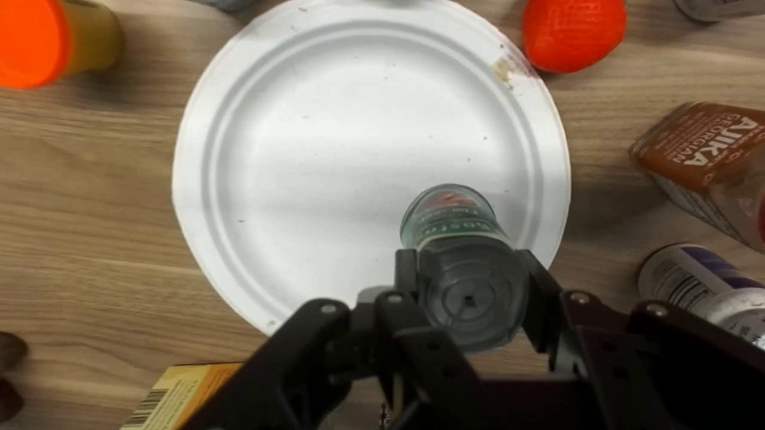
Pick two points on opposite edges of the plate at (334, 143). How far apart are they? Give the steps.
Real size ≈ 21.3 cm
Edges: (172, 193), (552, 100)
Size in the image = √((552 − 172)² + (193 − 100)²) = 391 px
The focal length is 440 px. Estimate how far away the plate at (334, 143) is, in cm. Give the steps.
Depth = focal length × real size / size in the image = 440 × 21.3 / 391 = 24.0 cm
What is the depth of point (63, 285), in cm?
30.4
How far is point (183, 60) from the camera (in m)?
0.245
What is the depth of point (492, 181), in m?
0.251
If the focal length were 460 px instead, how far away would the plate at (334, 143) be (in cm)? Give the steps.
Depth = focal length × real size / size in the image = 460 × 21.3 / 391 = 25.1 cm
